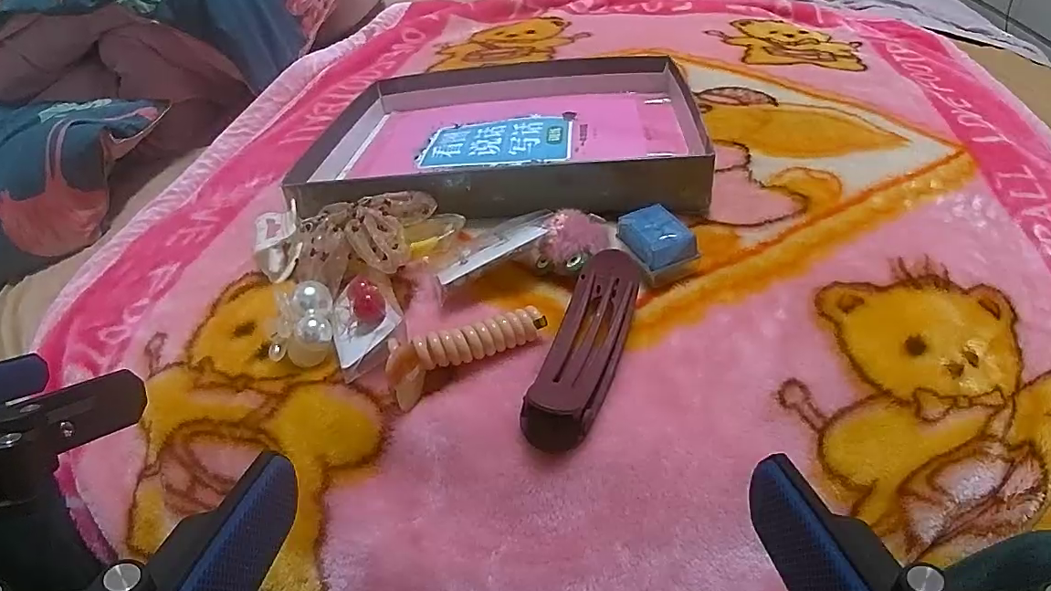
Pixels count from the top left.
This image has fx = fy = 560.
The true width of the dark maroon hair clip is 3.3 centimetres.
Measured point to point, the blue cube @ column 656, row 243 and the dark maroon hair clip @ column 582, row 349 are 7.7 centimetres apart.
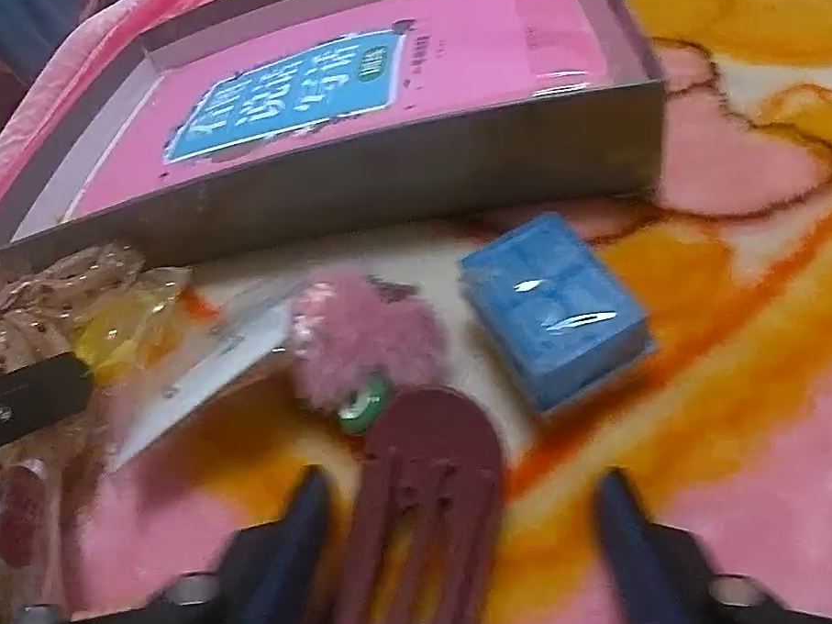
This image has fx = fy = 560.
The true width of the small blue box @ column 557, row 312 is 3.2 centimetres.
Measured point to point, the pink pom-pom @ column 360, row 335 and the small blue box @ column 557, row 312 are 4.4 centimetres apart.
